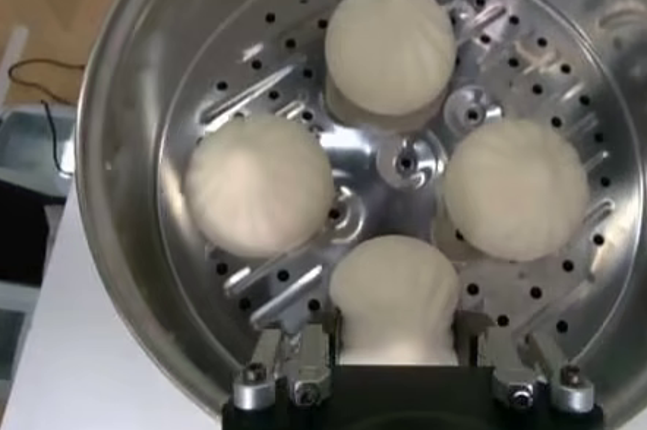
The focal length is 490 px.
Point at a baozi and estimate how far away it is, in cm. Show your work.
Position in the image: (397, 296)
Edge pixels: (333, 300), (457, 300)
Size in pixels = 457 - 333 = 124 px
Physical size ~ 6.0 cm
Distance from the camera = focal length * physical size / size in pixels = 490 * 6.0 / 124 = 23.7 cm
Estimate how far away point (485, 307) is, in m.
0.263
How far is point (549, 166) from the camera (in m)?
0.239
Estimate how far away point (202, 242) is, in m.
0.265
